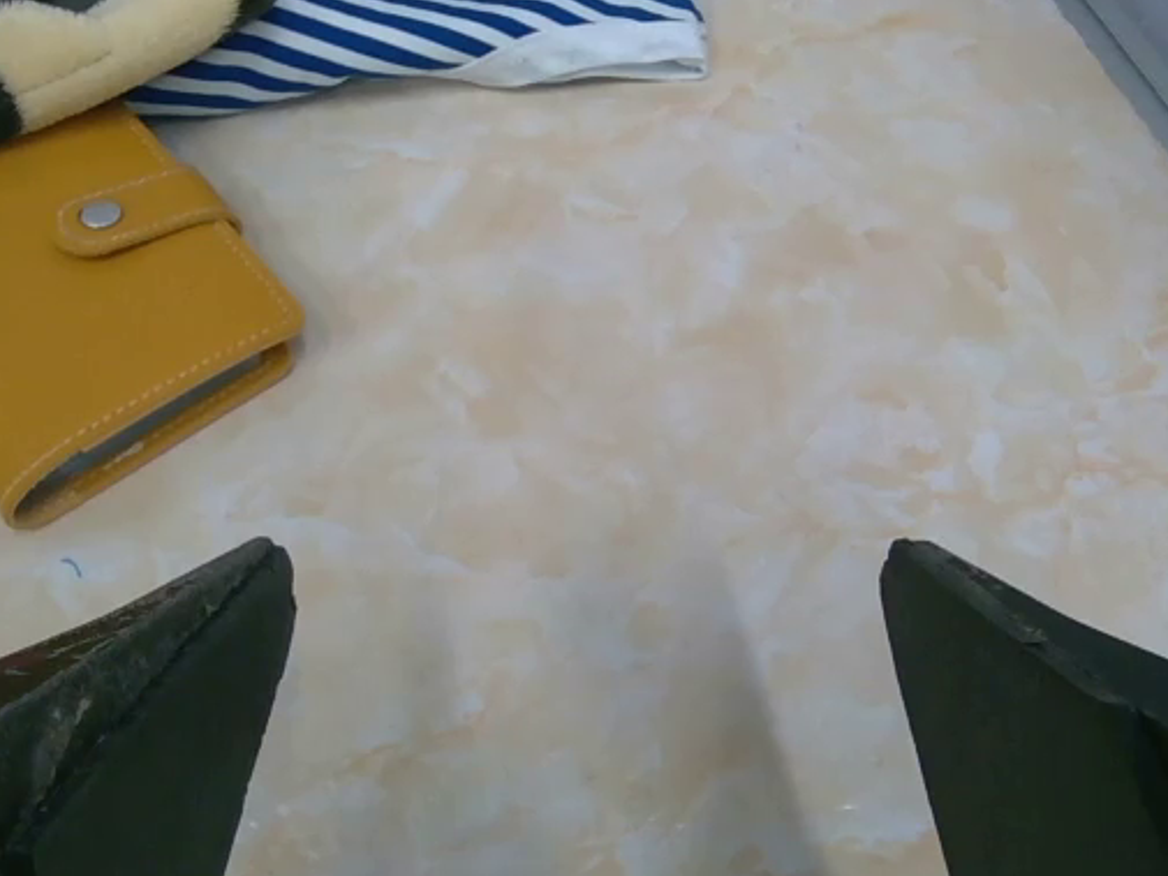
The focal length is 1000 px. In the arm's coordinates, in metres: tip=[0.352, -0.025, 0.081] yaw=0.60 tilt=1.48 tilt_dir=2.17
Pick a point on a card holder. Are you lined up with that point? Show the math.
Card holder: pixel (91, 317)
Going straight down, the gripper lands at: (595, 713)
Offset right in the image ≈ -0.117 m
Offset up in the image ≈ 0.084 m
Image right, in the arm's axes = (cos(yaw), sin(yaw)) = (cos(0.60), sin(0.60)) = (0.825, 0.565)
Image up, in the arm's axes = (-sin(yaw), cos(yaw)) = (-0.565, 0.825)
Move = offset right × image right + offset up × image up = -0.117 × (0.825, 0.565) + 0.084 × (-0.565, 0.825) = (-0.144, 0.003) m
Goal = tip + move = (0.352, -0.025) + (-0.144, 0.003) = (0.208, -0.022) m
Distance to move = √((-0.144)² + 0.003²) = 0.144 m
Lined up (within 0.02 m)? 0.144 ≥ 0.02, so no
